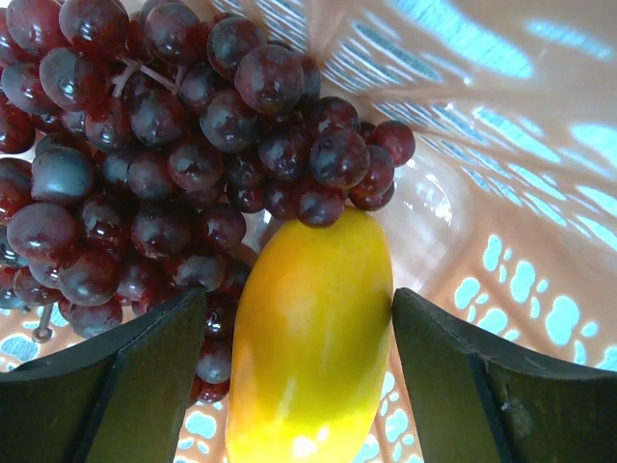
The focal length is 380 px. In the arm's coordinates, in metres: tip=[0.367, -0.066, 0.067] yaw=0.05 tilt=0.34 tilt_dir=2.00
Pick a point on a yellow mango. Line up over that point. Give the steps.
Yellow mango: at (311, 337)
Going straight down, the gripper lands at: (297, 281)
Gap right in the picture ≈ 0.009 m
Gap up in the picture ≈ 0.003 m
Picture right, in the arm's axes = (cos(yaw), sin(yaw)) = (cos(0.05), sin(0.05)) = (0.999, 0.050)
Picture up, in the arm's axes = (-sin(yaw), cos(yaw)) = (-0.050, 0.999)
Move = gap right × picture right + gap up × picture up = 0.009 × (0.999, 0.050) + 0.003 × (-0.050, 0.999) = (0.009, 0.003) m
New position = tip + move = (0.367, -0.066) + (0.009, 0.003) = (0.376, -0.063) m
Distance to move = √(0.009² + 0.003²) = 0.009 m
Lined up before moving (within 0.02 m)? 0.009 < 0.02, so yes
